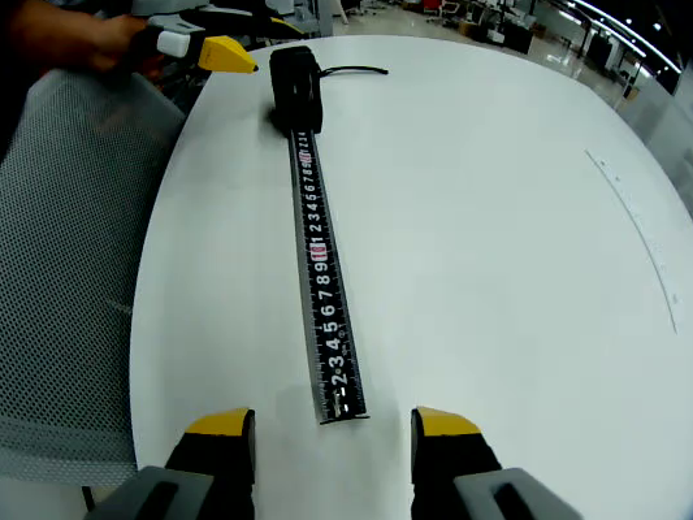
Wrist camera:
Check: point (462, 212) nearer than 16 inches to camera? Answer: Yep
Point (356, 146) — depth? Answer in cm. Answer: Roughly 24.9 centimeters from the viewpoint.
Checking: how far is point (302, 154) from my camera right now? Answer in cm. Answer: Looks like 23.0 centimeters.
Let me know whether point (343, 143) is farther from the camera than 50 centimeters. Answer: Nope
